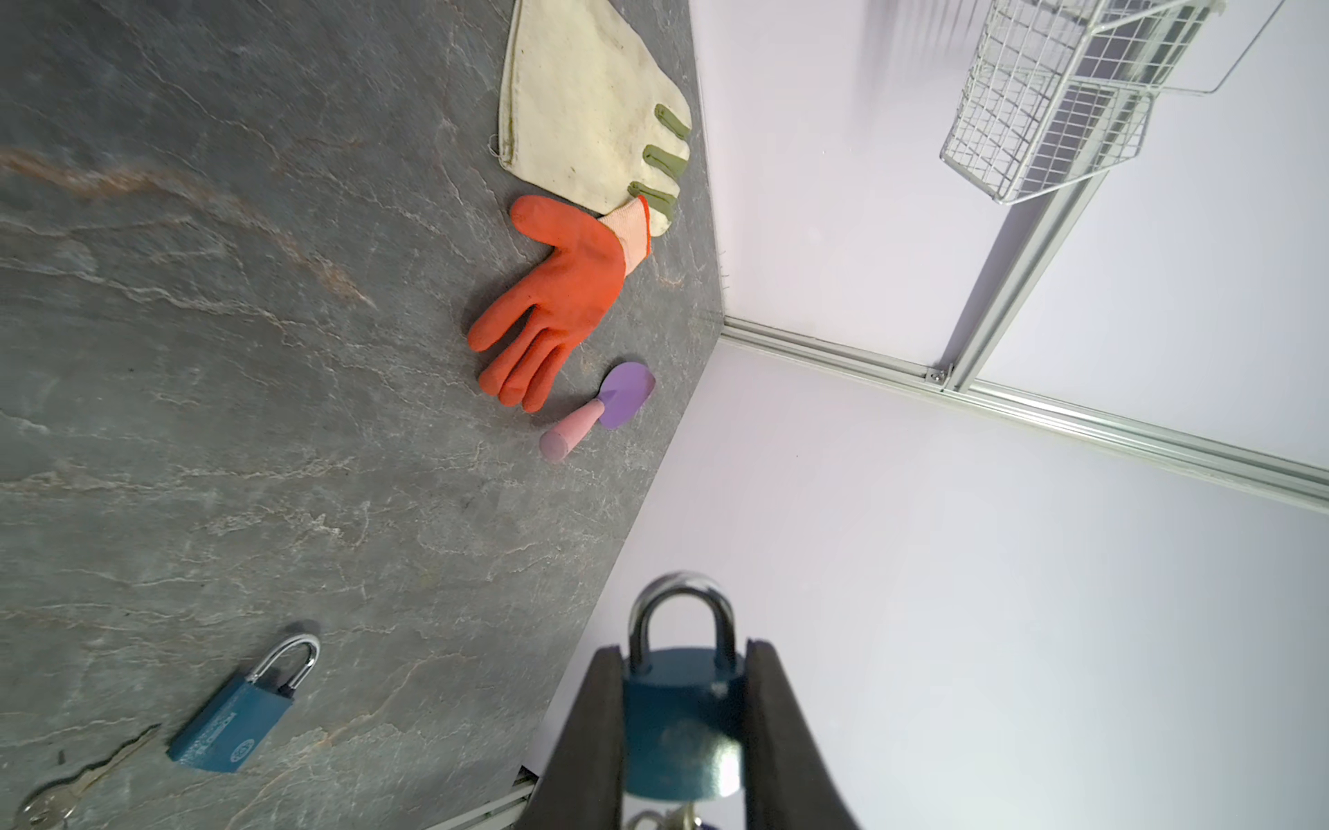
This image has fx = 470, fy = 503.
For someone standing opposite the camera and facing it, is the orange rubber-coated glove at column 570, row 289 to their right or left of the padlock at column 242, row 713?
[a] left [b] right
a

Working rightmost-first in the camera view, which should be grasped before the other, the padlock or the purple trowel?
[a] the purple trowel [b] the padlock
a

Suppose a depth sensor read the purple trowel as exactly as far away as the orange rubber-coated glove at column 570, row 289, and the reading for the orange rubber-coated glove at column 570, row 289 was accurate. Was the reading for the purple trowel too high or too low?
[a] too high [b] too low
b

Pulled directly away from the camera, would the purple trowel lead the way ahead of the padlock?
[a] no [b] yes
b

